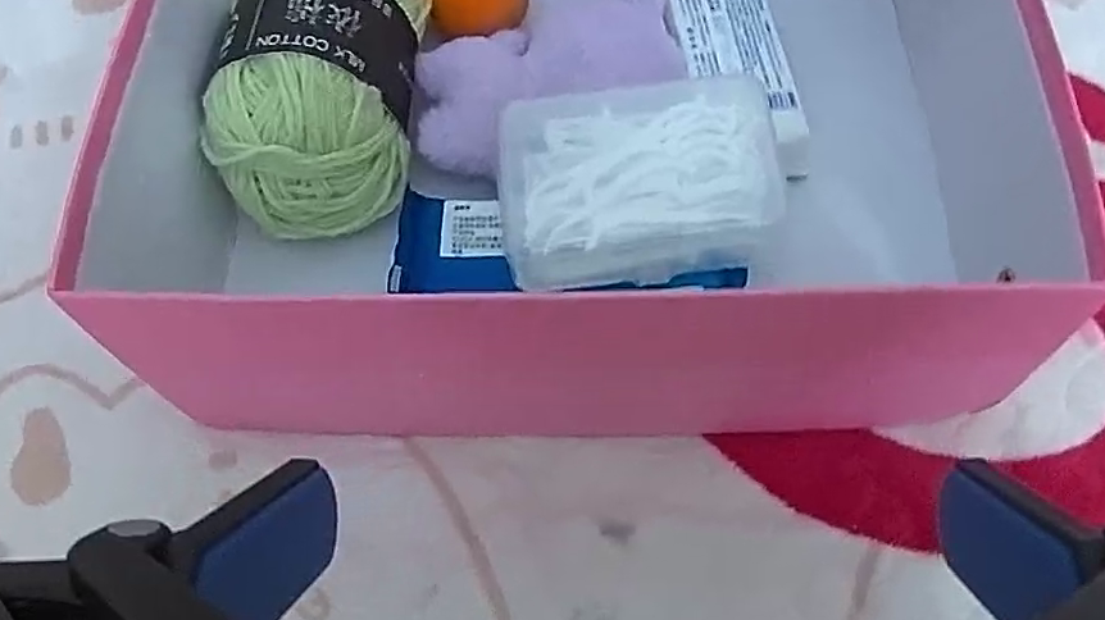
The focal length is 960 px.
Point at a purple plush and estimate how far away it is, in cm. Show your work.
Location: (572, 44)
Edge pixels: (416, 131), (667, 32)
Size in the image = sqrt((667 - 416)**2 + (131 - 32)**2) = 270 px
Actual size ~ 10.2 cm
Distance = focal length * actual size / size in the image = 960 * 10.2 / 270 = 36.3 cm
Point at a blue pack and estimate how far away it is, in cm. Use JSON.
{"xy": [451, 240], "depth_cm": 33.1}
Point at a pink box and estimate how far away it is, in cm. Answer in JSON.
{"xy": [942, 251], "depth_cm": 35.3}
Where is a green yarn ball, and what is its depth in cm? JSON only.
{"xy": [295, 136], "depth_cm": 30.1}
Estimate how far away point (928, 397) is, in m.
0.295
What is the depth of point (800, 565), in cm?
29.6
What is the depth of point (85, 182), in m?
0.242
